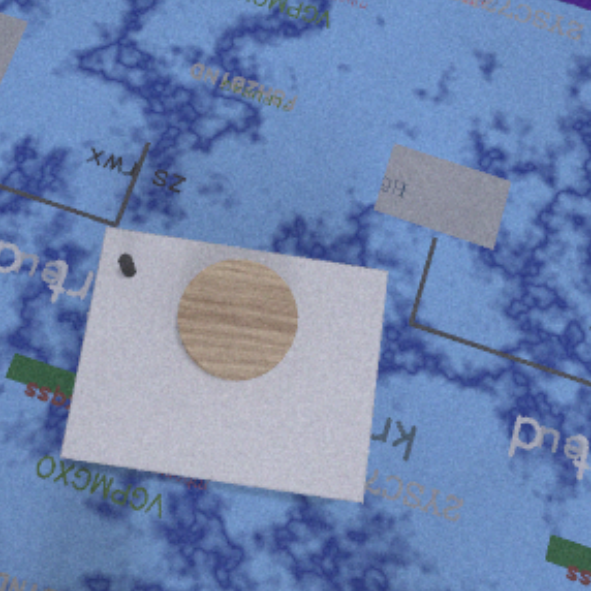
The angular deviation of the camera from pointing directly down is 14 deg.
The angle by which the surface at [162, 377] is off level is 0 deg.
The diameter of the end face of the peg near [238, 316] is 3 cm.
